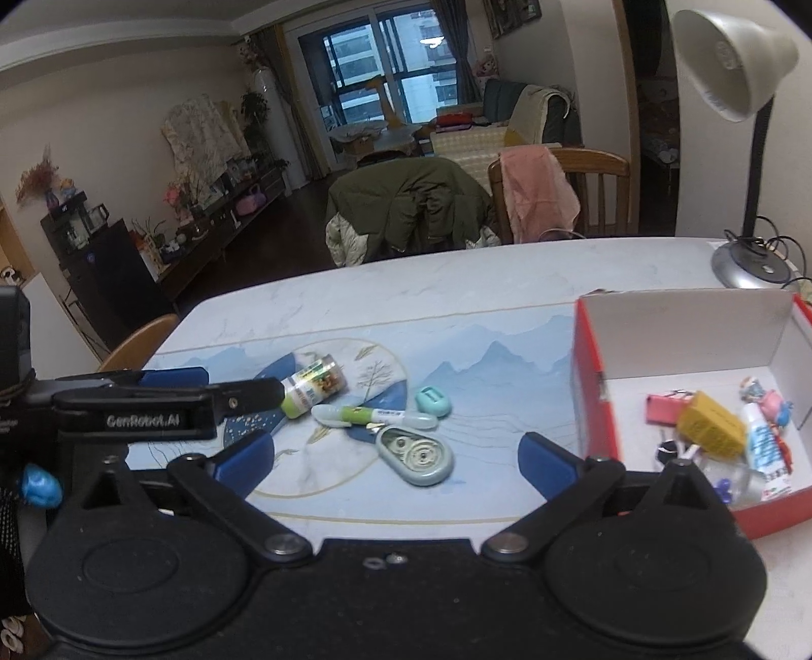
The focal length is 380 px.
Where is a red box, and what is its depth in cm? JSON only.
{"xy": [591, 406], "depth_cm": 26.3}
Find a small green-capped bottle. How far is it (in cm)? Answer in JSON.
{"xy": [315, 384], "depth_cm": 41.8}
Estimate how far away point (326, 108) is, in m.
4.128
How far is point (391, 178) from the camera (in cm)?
120.0
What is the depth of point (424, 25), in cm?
327.0
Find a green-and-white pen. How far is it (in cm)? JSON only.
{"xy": [376, 417], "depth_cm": 38.3}
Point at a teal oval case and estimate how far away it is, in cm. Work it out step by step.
Pixel: (433, 401)
Edge pixels: (418, 391), (447, 416)
Span in pixels = sqrt((447 - 418)^2 + (416 - 391)^2) = 38 px
Actual span ≈ 4.0 cm
Depth = focal length * actual span / span in pixels = 380 * 4.0 / 38 = 40.0 cm
